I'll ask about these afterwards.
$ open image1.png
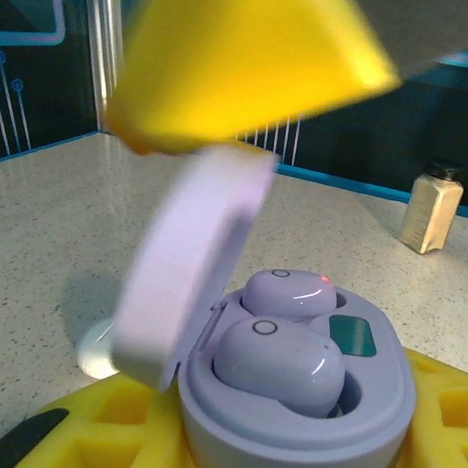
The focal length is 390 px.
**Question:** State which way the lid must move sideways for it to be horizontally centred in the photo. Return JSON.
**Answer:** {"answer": "left"}

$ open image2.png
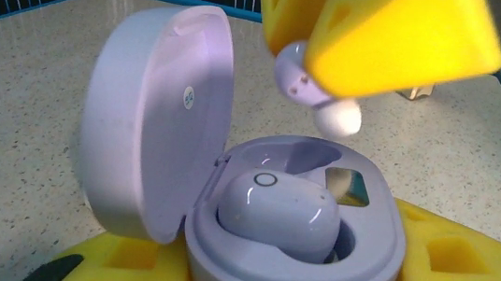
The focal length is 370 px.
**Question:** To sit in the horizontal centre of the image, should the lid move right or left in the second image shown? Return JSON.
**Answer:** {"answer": "right"}

